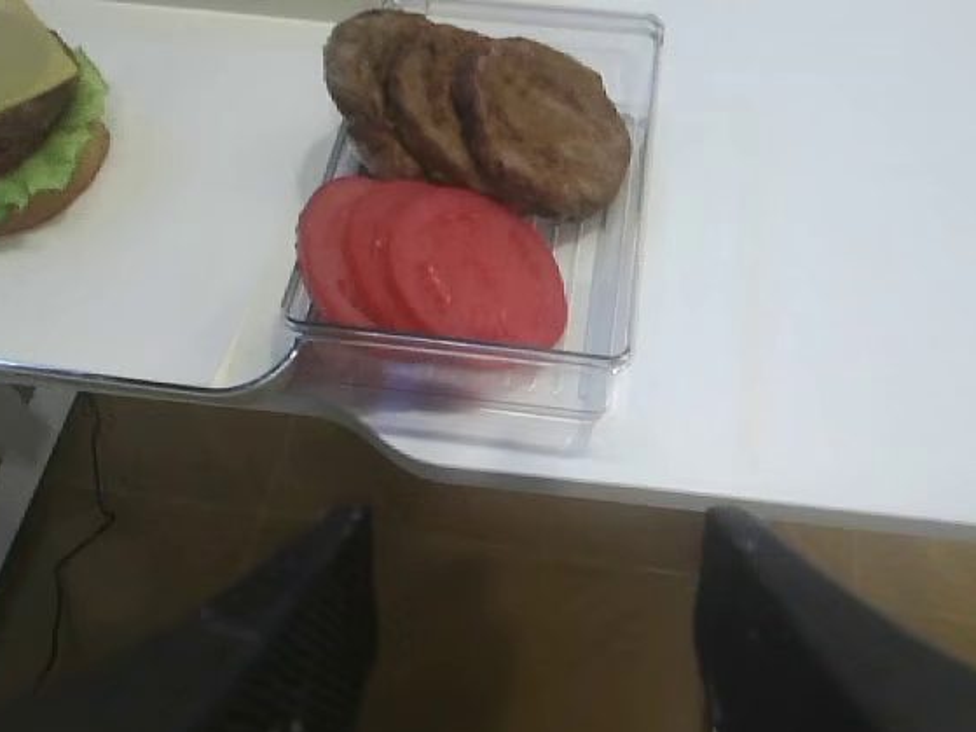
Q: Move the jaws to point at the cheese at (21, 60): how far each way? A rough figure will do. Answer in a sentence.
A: The sideways and vertical offset from the gripper's axis to the cheese at (21, 60) is 231 millimeters to the left and 65 millimeters up.
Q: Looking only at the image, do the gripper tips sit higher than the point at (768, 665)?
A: Yes.
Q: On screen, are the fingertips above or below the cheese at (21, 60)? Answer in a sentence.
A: In the camera image, the fingertips are below the cheese at (21, 60).
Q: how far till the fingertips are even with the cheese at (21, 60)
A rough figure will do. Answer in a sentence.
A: The gripper's remaining advance to be level with the cheese at (21, 60) is 310 millimeters.
